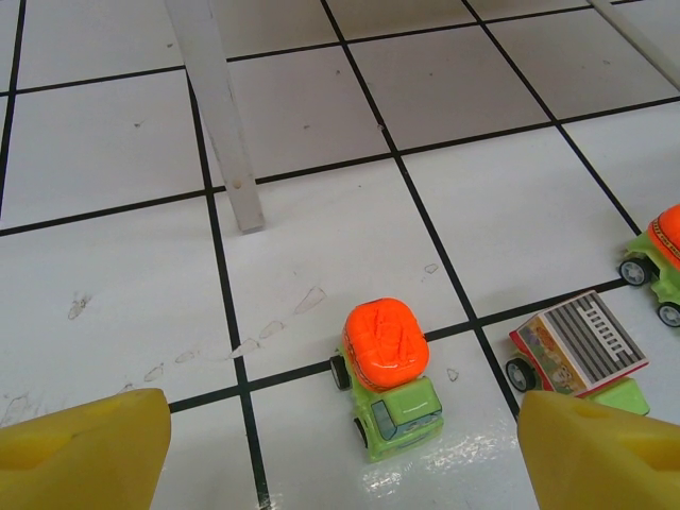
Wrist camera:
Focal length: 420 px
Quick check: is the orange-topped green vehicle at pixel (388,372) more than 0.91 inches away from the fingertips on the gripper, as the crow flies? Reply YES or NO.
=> YES
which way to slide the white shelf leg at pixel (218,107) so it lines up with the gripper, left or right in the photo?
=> right
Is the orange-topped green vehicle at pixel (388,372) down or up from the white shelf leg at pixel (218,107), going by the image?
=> down
